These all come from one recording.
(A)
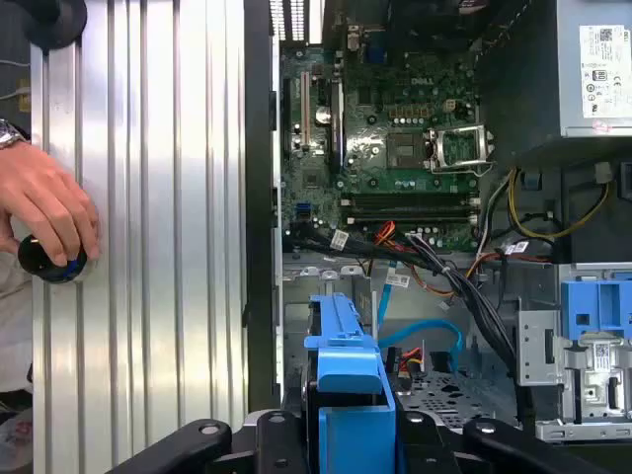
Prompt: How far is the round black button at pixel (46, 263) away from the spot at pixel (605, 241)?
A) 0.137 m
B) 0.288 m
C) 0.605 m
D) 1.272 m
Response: C)

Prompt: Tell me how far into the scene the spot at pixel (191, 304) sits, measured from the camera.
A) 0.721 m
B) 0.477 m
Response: B)

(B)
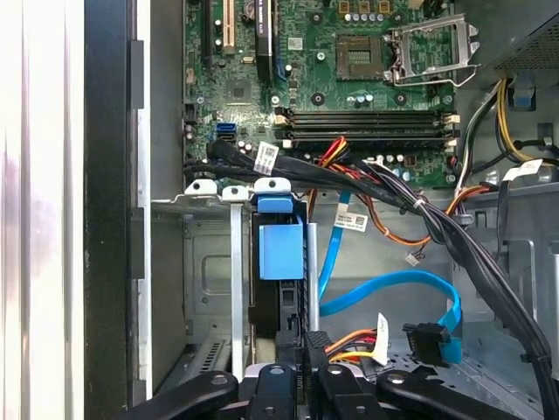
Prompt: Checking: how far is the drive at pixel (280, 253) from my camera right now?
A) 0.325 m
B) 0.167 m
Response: B)

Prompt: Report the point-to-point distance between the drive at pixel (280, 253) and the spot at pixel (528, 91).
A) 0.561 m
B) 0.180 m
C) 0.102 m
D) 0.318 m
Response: D)

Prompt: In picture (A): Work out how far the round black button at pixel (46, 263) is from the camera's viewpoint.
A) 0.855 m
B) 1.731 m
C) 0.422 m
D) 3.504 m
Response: C)

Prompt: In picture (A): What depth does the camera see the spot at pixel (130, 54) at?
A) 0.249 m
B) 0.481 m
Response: B)

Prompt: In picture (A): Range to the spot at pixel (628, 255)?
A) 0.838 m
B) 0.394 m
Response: B)

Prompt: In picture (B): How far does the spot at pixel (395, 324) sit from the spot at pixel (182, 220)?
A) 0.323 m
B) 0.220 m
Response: B)

